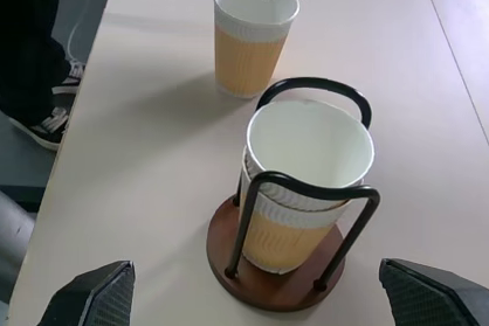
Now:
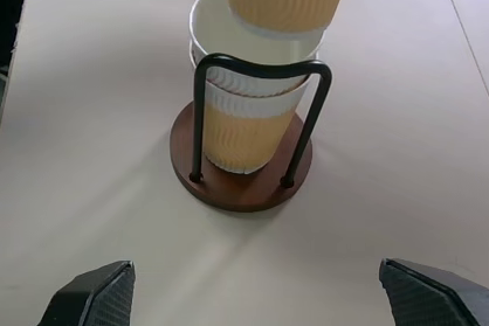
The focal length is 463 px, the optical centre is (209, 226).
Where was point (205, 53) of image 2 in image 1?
[261, 167]
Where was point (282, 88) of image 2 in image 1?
[329, 205]
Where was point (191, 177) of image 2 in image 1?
[226, 272]
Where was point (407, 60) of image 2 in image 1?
[438, 169]
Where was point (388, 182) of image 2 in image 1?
hidden
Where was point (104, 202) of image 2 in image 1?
[137, 290]
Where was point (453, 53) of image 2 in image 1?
[482, 165]
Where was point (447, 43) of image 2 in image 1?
[476, 155]
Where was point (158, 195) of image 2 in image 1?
[191, 287]
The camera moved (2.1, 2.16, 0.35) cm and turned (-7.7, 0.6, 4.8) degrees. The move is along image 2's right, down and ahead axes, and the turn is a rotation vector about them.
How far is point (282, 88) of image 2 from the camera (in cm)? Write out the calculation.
Same point in image 1: (329, 205)
Lens distortion: small
Without the rotation = (329, 205) rotated by (7.7, -0.6, -4.8) degrees = (321, 132)
Parallax in y = 132 - 88 = 44 px
Pixels from centre = 132 - 226 = -94 px
Depth = (focal length · move down - pixels from centre · move ahead) / parallax = (463 · 2.16 - (-94) · 0.35) / 44 = (1000.08 - (-32.9)) / 44 = 1032.98 / 44 = 23.5 cm
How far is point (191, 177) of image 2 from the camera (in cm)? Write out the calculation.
Same point in image 1: (226, 272)
Lens distortion: small
Without the rotation = (226, 272) rotated by (7.7, -0.6, -4.8) degrees = (222, 208)
Parallax in x = 222 - 191 = 31 px
Pixels from centre = 222 - 209 = 13 px
Depth = (focal length · move right - pixels from centre · move ahead) / parallax = (463 · 2.1 - 13 · 0.35) / 31 = (972.3 - 4.55) / 31 = 967.75 / 31 = 31.2 cm
